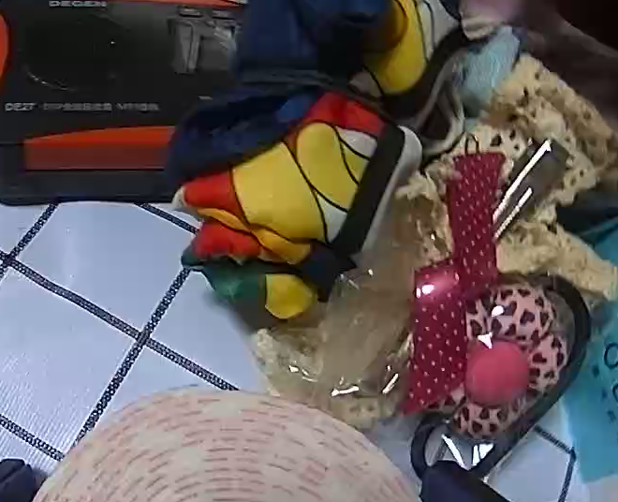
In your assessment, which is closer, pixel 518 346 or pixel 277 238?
pixel 277 238

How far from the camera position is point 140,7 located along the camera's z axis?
0.19 m

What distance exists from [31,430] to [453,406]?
0.10 m

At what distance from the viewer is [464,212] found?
0.514ft

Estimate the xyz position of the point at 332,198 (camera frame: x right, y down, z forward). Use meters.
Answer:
(0.005, -0.010, 0.136)

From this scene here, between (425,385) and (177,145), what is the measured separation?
0.251 ft

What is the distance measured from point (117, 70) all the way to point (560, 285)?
0.12 meters

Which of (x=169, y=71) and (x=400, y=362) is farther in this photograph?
(x=169, y=71)

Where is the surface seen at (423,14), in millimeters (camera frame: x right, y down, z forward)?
(26, -53, 150)

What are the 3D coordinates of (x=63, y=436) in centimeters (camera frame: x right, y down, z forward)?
(-5.6, 4.2, 14.9)

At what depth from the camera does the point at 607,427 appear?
0.18 metres

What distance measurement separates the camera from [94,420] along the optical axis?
152 mm

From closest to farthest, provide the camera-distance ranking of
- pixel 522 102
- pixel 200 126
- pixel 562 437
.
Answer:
pixel 200 126
pixel 522 102
pixel 562 437

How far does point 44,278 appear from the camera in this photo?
166 millimetres

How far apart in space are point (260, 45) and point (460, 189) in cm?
5.5

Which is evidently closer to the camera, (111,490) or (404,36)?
(111,490)

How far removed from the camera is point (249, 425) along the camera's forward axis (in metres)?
0.13

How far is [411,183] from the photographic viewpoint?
0.15 metres

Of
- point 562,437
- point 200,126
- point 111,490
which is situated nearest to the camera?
point 111,490

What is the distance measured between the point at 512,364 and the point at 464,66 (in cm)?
7.5

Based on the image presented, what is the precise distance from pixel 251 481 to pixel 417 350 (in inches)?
2.05

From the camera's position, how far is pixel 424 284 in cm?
15.6

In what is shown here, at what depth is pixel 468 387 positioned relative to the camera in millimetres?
160
